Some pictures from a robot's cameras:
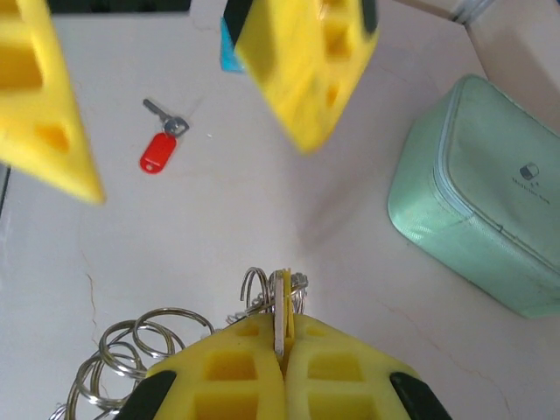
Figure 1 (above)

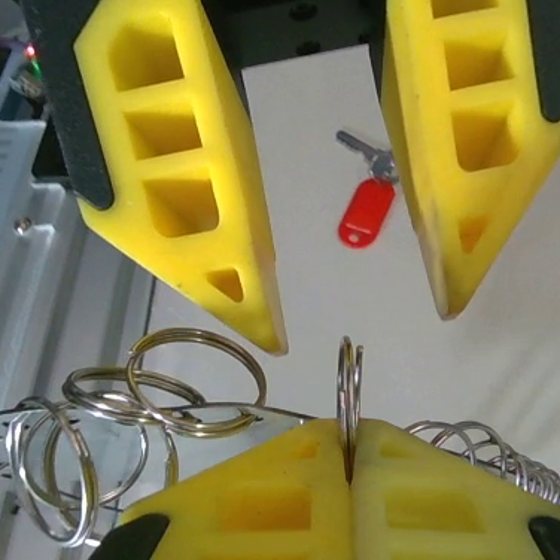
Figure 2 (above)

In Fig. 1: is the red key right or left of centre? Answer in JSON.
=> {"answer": "left"}
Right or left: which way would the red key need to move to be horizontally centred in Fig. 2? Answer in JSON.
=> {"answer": "left"}
